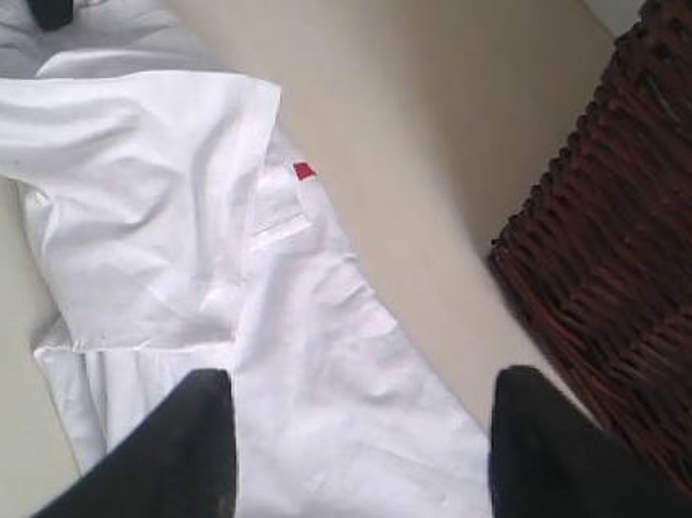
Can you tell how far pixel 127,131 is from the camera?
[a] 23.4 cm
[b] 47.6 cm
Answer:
[b] 47.6 cm
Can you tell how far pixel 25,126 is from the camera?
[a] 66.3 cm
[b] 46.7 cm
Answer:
[b] 46.7 cm
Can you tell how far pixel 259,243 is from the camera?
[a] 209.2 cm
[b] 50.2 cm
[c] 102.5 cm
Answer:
[b] 50.2 cm
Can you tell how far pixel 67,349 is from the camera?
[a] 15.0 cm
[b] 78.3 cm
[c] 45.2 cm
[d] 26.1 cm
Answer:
[c] 45.2 cm
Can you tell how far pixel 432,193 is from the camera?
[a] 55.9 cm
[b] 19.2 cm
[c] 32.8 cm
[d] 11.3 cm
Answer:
[a] 55.9 cm
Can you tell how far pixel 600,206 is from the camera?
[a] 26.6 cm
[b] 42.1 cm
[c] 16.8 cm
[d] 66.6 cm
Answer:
[b] 42.1 cm
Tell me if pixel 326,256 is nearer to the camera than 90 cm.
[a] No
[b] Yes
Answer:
[b] Yes
